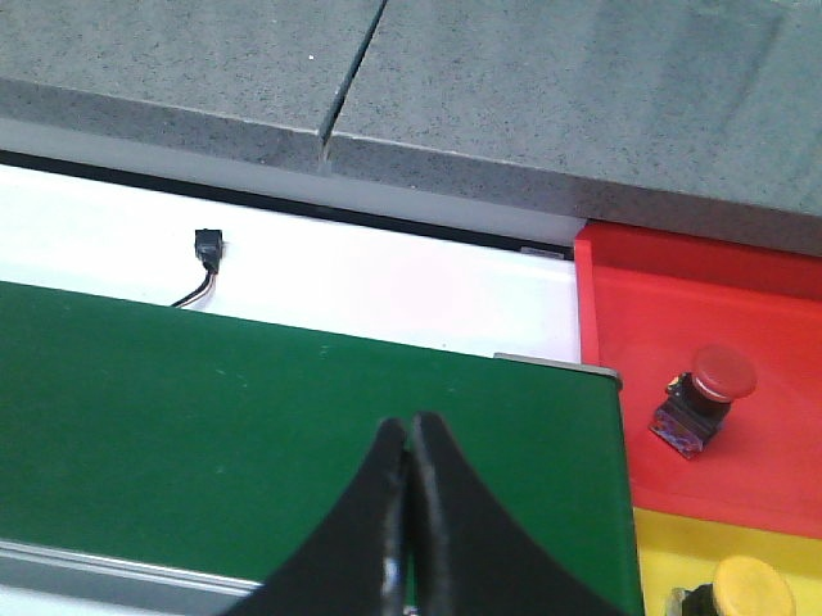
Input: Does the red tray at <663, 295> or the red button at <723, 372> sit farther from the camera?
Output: The red tray, by depth.
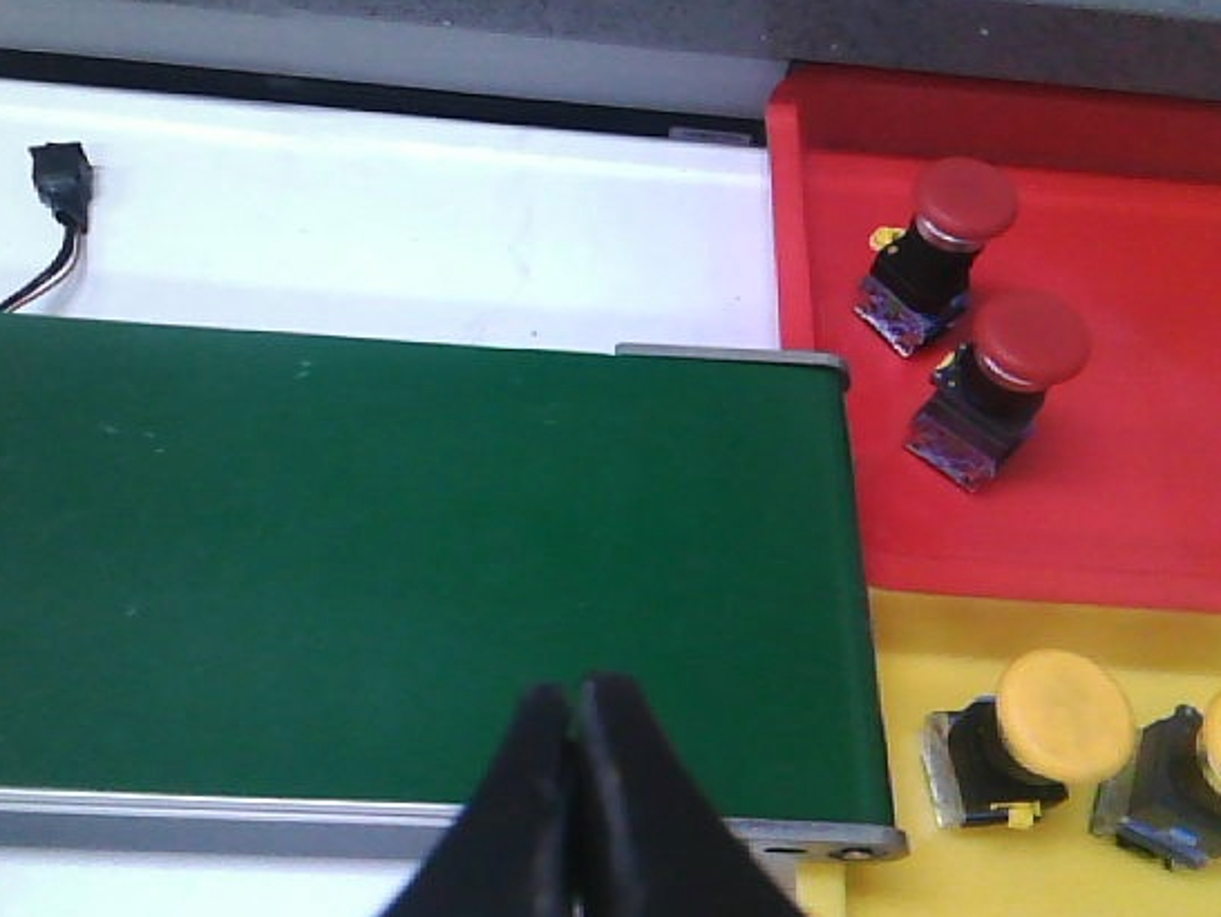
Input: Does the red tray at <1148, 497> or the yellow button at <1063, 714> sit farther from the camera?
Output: The red tray, by depth.
